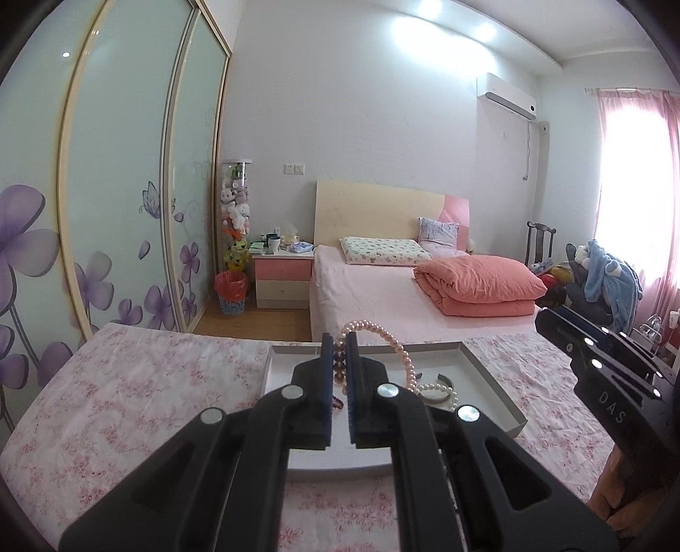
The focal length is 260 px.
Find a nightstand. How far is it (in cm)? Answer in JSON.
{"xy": [281, 274], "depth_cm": 197.4}
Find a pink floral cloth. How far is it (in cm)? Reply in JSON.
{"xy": [133, 386], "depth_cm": 27.1}
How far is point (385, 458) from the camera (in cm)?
23.9
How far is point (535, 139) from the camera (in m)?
2.19
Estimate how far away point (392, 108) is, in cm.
197.4
